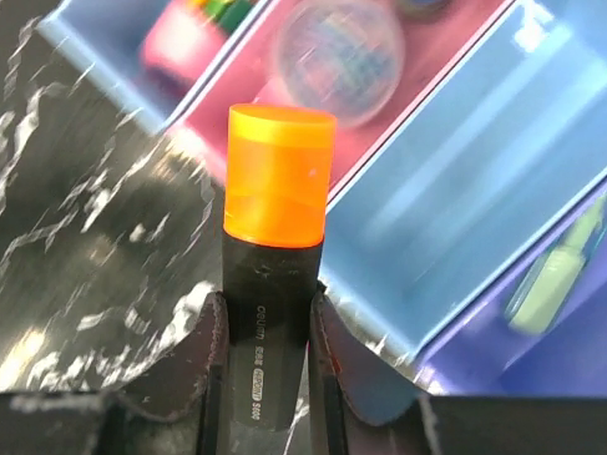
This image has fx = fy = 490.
Input: Relative to the camera, is pixel (332, 237) farther off than pixel (605, 375)?
Options: Yes | No
Output: Yes
Input: Depth-wise, which is further back, pixel (470, 323) or pixel (228, 264)?
Options: pixel (470, 323) | pixel (228, 264)
Output: pixel (470, 323)
Input: Between pixel (333, 283) and pixel (130, 34), which is further from where the shot was taken?
Options: pixel (333, 283) | pixel (130, 34)
Output: pixel (130, 34)
Input: Depth estimate for pixel (168, 9), please.
Options: 23.9 cm | 13.3 cm
Output: 23.9 cm
Input: How far do you reckon pixel (605, 375) is from pixel (228, 264)?
Options: 37.2 cm | 9.8 cm | 19.1 cm
Output: 19.1 cm
Input: Please give distance of pixel (168, 9) from pixel (470, 323).
Options: 15.7 cm | 23.4 cm
Output: 23.4 cm
Input: From pixel (130, 34), how far is pixel (332, 237)?
Options: 8.1 cm | 15.5 cm
Output: 15.5 cm
